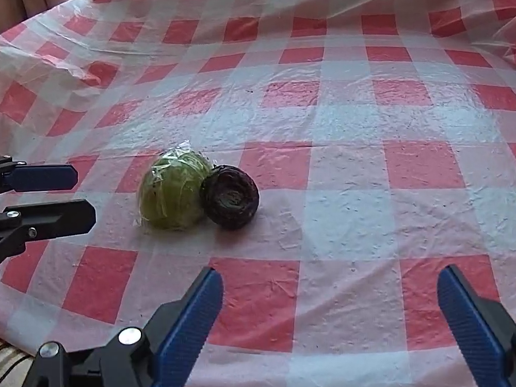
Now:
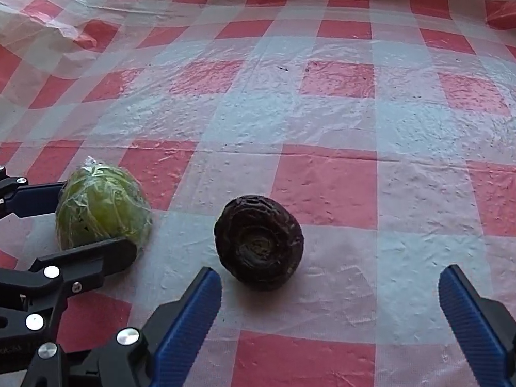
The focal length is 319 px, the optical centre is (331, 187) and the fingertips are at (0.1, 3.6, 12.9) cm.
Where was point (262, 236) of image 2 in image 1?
[235, 189]
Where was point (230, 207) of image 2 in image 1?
[216, 170]
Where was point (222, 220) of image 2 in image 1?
[209, 179]
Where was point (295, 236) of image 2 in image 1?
[255, 194]
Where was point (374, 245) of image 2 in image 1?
[303, 199]
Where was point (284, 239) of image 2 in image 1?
[249, 193]
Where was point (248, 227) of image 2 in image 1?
[227, 183]
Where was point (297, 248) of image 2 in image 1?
[255, 201]
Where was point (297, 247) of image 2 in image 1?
[256, 201]
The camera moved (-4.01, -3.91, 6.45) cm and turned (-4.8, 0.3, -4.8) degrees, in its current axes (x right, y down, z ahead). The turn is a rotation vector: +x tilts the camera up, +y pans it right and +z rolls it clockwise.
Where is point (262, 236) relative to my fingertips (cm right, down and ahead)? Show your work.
Match in image 1: (235, 189)
Lens distortion: small
With the camera's turn undone = (235, 189) rotated by (4.8, -0.3, 4.8) degrees = (234, 154)
Disparity in y = 154 − 236 = -82 px
Pixels from centre = 154 − 187 = -33 px
Depth = (focal length × move down − pixels from centre × move ahead) / disparity = (319 × (-3.91) − (-33) × 6.45) / (-82) = (-1247.29 − (-212.85)) / (-82) = -1034.44 / (-82) = 12.6 cm
Right of the camera = (x − centre x) × depth / focal length = (262 − 331) × 12.6 / 319 = -2.7 cm
Down from the camera = (y − centre y) × depth / focal length = (236 − 187) × 12.6 / 319 = 1.9 cm
Offset = (right, down, depth) − fingertips = (-2.7, 1.9, 12.6) − (0.1, 3.6, 12.9) = (-2.8, -1.7, -0.3) cm
Between the fingers? maybe
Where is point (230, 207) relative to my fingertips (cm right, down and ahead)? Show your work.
Match in image 1: (216, 170)
Lens distortion: small
With the camera's turn undone = (216, 170) rotated by (4.8, -0.3, 4.8) degrees = (216, 133)
Disparity in y = 133 − 207 = -74 px
Pixels from centre = 133 − 187 = -54 px
Depth = (focal length × move down − pixels from centre × move ahead) / disparity = (319 × (-3.91) − (-54) × 6.45) / (-74) = (-1247.29 − (-348.3)) / (-74) = -898.99 / (-74) = 12.1 cm
Right of the camera = (x − centre x) × depth / focal length = (230 − 331) × 12.1 / 319 = -3.8 cm
Down from the camera = (y − centre y) × depth / focal length = (207 − 187) × 12.1 / 319 = 0.8 cm
Offset = (right, down, depth) − fingertips = (-3.8, 0.8, 12.1) − (0.1, 3.6, 12.9) = (-3.9, -2.8, -0.8) cm
Between the fingers? no
